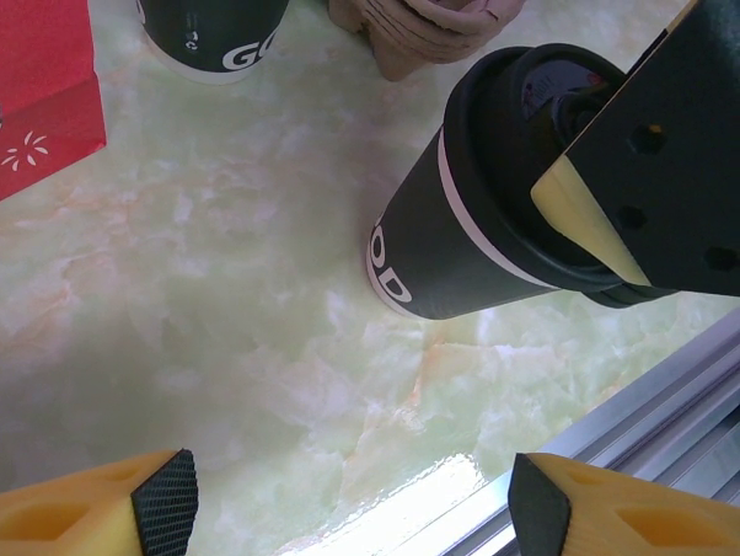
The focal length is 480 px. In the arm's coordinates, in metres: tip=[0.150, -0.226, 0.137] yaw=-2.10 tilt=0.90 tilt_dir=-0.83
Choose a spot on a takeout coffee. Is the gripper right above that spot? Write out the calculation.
Takeout coffee: pixel (468, 222)
Spot straight below the gripper: (250, 452)
Error right in the picture: about 0.045 m
Error up in the picture: about 0.068 m
Picture right, in the arm's axes = (cos(yaw), sin(yaw)) = (cos(-2.10), sin(-2.10)) = (-0.505, -0.863)
Picture up, in the arm's axes = (-sin(yaw), cos(yaw)) = (0.863, -0.505)
Move = error right * picture right + error up * picture up = 0.045 * (-0.505, -0.863) + 0.068 * (0.863, -0.505) = (0.036, -0.073) m
Goal = tip + move = (0.150, -0.226) + (0.036, -0.073) = (0.186, -0.299) m
Distance to move = sqrt(0.036^2 + (-0.073)^2) = 0.081 m
Lined up (within 0.02 m)? 0.081 >= 0.02, so no
